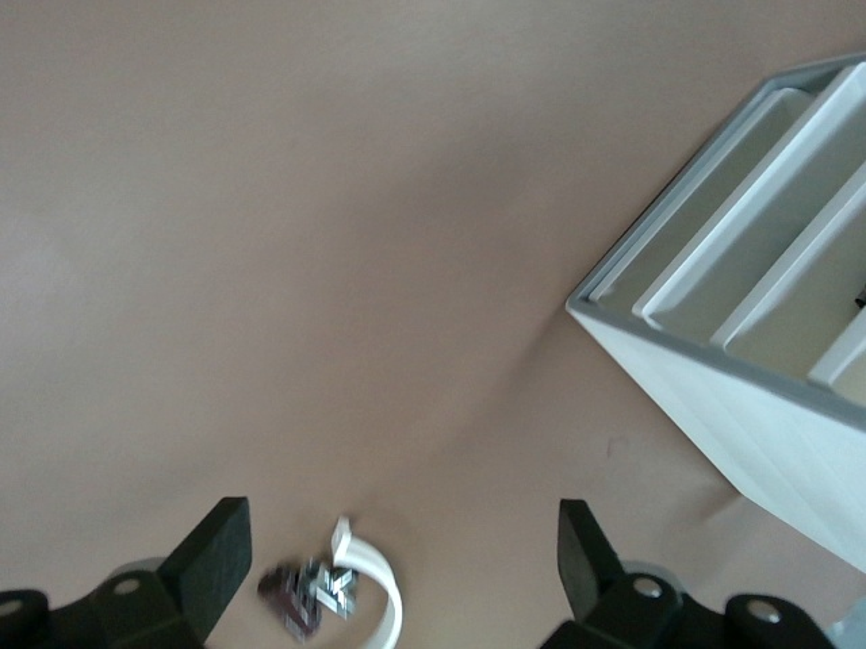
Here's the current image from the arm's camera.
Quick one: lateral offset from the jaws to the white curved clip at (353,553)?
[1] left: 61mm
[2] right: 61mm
1
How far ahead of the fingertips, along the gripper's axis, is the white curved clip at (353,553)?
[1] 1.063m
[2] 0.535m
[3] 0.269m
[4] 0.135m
3
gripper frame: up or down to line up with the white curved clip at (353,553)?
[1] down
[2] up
1
